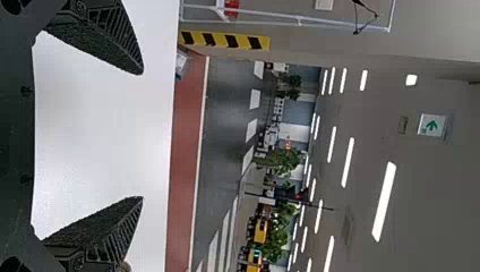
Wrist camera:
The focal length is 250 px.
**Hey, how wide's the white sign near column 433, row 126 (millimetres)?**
Maybe 246 mm.

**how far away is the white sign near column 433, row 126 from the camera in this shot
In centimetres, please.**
Roughly 254.3 cm.

